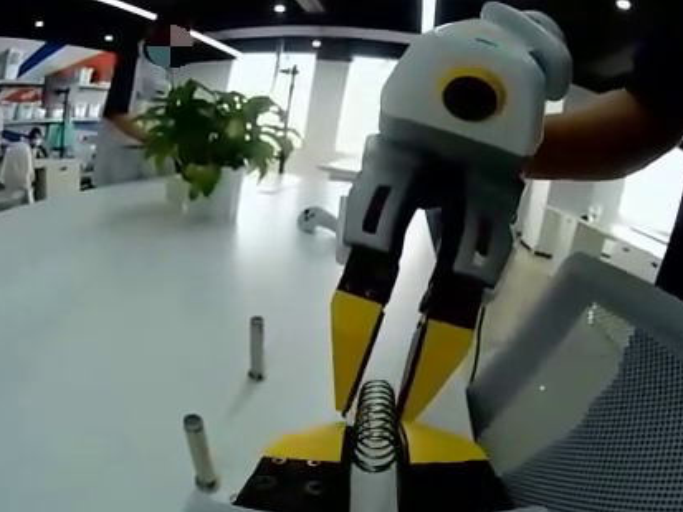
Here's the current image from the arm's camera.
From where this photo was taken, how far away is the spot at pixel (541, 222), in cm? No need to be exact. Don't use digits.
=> three hundred eighty-eight centimetres
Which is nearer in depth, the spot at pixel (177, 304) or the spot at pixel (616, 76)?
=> the spot at pixel (177, 304)
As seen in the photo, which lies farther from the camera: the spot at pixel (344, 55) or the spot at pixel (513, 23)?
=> the spot at pixel (344, 55)
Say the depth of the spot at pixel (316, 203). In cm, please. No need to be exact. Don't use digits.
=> one hundred sixteen centimetres
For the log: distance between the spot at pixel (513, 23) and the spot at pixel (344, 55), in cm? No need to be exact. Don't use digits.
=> five hundred forty-four centimetres
